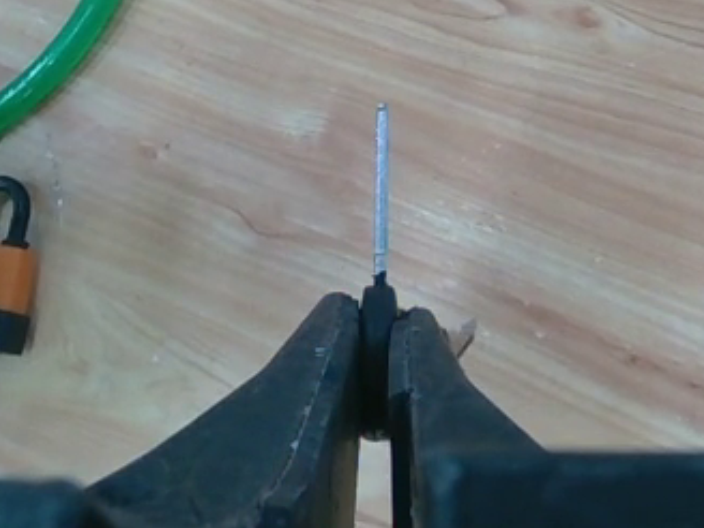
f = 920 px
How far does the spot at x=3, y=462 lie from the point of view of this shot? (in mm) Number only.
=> 382
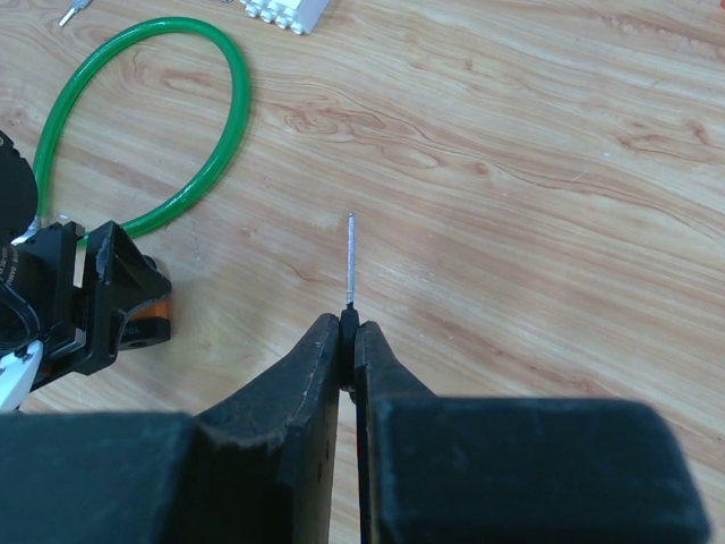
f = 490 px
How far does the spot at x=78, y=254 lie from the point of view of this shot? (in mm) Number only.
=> 400
